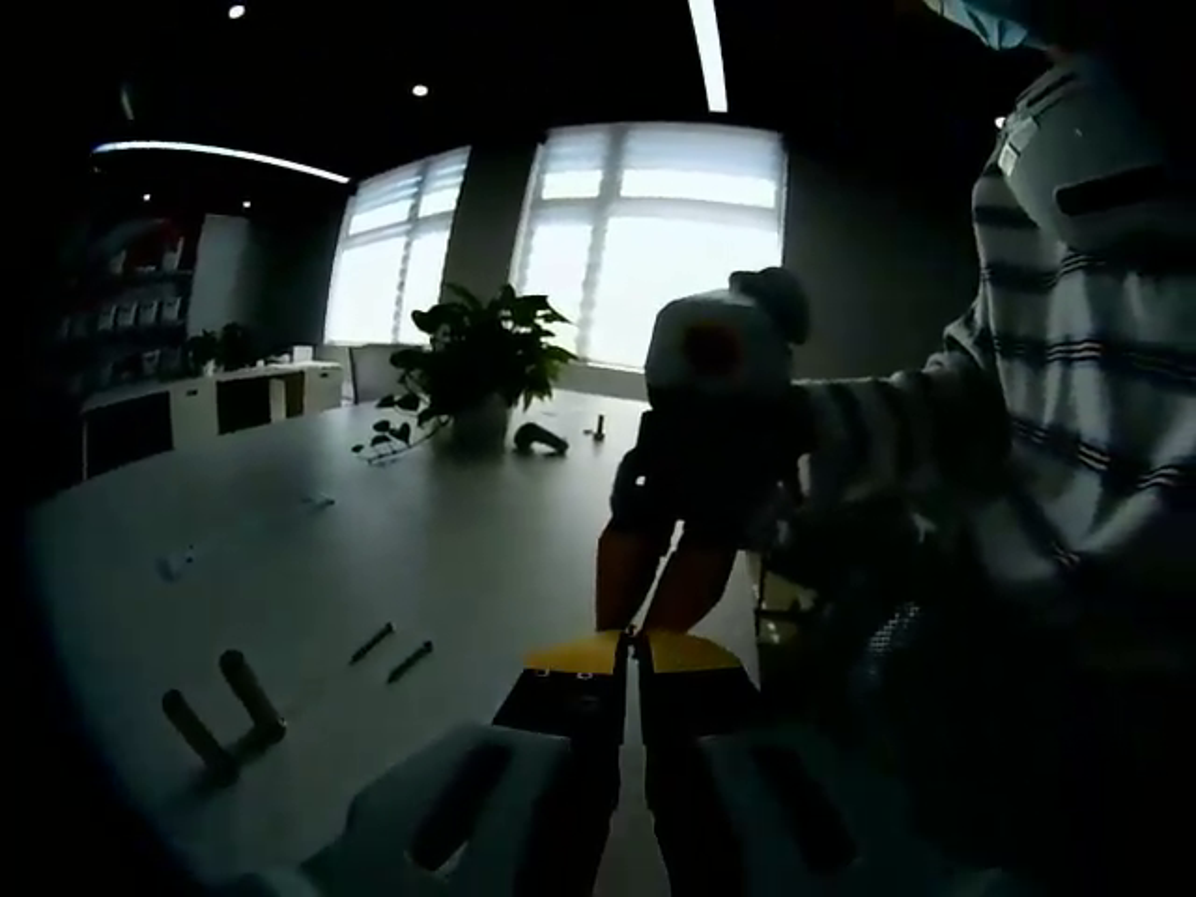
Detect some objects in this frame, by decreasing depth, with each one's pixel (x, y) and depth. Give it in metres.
white cabinet: [322, 384]; 2.342 m
black handheld tool: [529, 434]; 0.858 m
green potted plant: [481, 359]; 0.767 m

